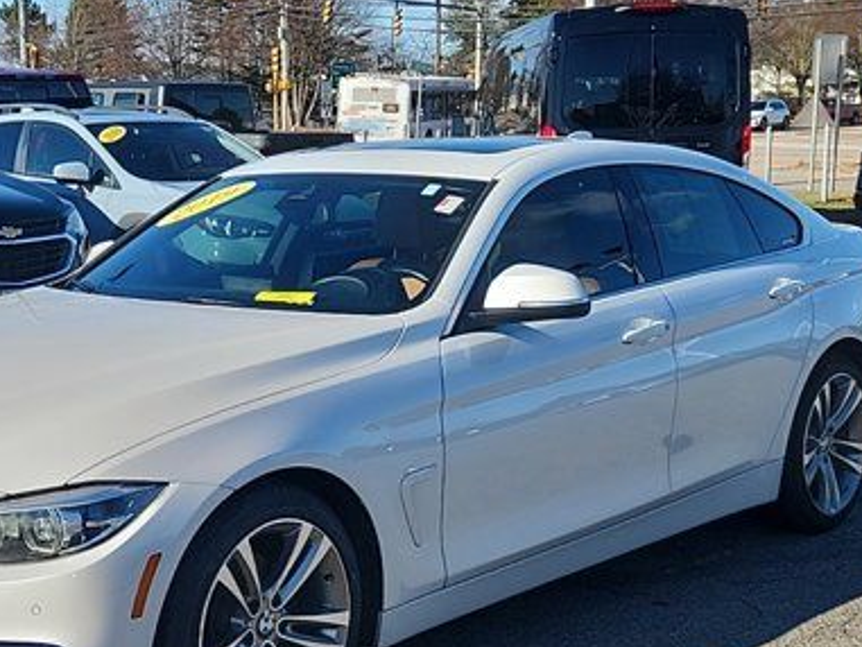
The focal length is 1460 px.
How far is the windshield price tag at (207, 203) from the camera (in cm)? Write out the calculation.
Endpoints: (161, 225), (251, 180)
True span ≈ 36.2 cm
Apparent span = √((251 - 161)² + (225 - 180)²) = 101 px
Depth = focal length · true span / apparent span = 1460 · 36.2 / 101 = 523.3 cm
